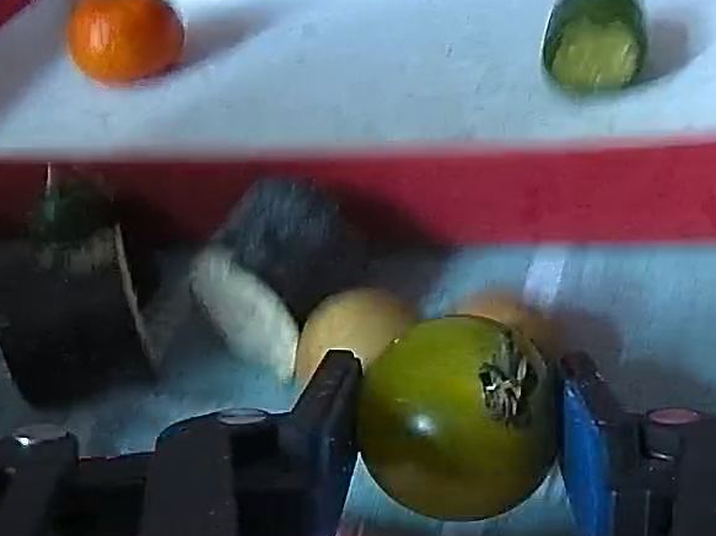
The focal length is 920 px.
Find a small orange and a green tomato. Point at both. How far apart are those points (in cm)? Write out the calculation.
Small orange: pixel (127, 38), depth ≈ 32.1 cm
Green tomato: pixel (461, 402), depth ≈ 12.6 cm
Offset in the image plane ≈ 14.4 cm
Depth offset = 32.1 - 12.6 = 19.5 cm
Distance = sqrt(offset in the image plane^2 + depth offset^2) = sqrt(14.4^2 + 19.5^2) = 24.2 cm
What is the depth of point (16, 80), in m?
0.358
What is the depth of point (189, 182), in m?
0.228
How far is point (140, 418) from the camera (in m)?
0.194
